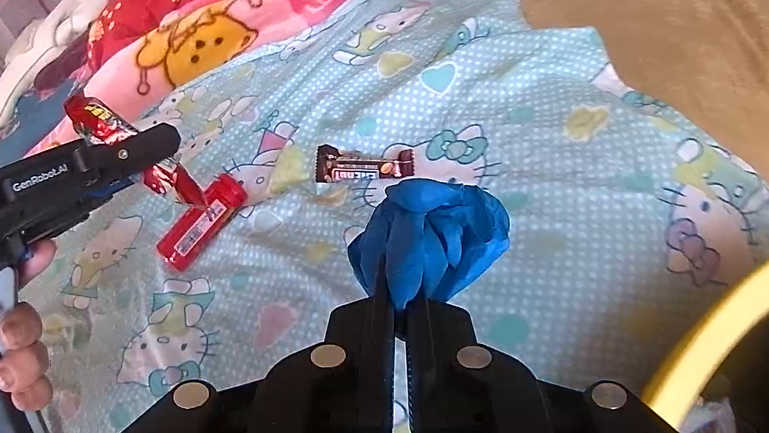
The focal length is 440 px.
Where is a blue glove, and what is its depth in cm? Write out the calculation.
Pixel: (439, 235)
Endpoints: (385, 199), (470, 283)
Apparent span = √((470 − 385)² + (283 − 199)²) = 120 px
Real span ≈ 3.7 cm
Depth = focal length × real span ÷ apparent span = 440 × 3.7 ÷ 120 = 13.6 cm
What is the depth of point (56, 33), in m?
0.97
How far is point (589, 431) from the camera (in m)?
0.06
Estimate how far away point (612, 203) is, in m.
0.23
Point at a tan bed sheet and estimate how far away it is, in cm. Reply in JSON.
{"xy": [735, 55], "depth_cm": 29.0}
